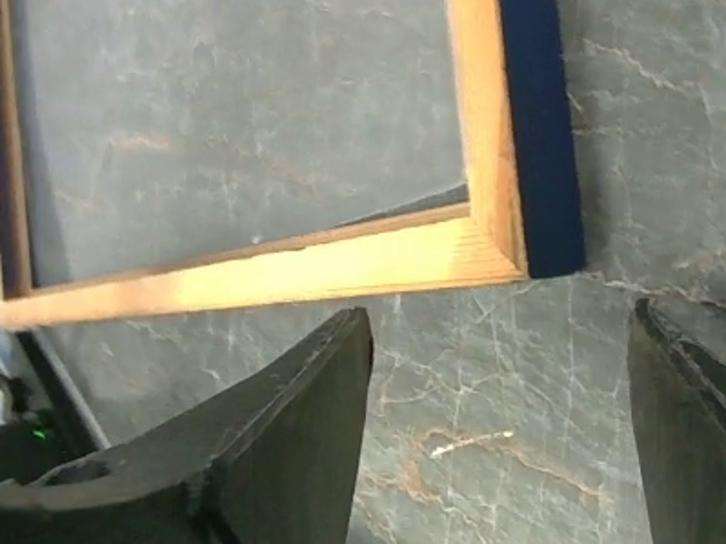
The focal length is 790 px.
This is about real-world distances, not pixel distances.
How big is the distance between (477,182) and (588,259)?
0.030 meters

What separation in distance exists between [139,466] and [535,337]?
0.387ft

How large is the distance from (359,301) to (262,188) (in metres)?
0.065

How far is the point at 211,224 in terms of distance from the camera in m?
0.316

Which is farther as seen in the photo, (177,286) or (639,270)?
(177,286)

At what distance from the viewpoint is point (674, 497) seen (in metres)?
0.105

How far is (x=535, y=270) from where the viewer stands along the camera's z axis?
0.518 feet

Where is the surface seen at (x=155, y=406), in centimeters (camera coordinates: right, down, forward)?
(-9.0, 6.0, 37.7)

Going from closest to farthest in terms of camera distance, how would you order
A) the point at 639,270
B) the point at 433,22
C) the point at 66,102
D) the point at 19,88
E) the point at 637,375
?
1. the point at 637,375
2. the point at 639,270
3. the point at 433,22
4. the point at 66,102
5. the point at 19,88

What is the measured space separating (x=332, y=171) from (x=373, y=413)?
0.243 ft

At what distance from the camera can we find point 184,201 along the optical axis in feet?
1.098

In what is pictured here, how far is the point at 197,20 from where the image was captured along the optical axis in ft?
1.028

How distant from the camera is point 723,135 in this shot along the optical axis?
137 millimetres

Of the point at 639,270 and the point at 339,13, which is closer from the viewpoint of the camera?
the point at 639,270

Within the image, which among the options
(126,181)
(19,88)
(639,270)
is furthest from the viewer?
(19,88)

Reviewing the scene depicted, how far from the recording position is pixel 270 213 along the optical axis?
278 millimetres

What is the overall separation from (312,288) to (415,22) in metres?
0.078

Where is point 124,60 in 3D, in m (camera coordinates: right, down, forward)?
(-0.106, -0.097, 0.377)

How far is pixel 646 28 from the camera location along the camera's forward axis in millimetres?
149

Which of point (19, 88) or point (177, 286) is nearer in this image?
point (177, 286)

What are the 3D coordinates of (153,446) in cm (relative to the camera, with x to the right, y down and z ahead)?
(-2.1, 1.8, 8.9)

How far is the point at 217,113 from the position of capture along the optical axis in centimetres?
30.6
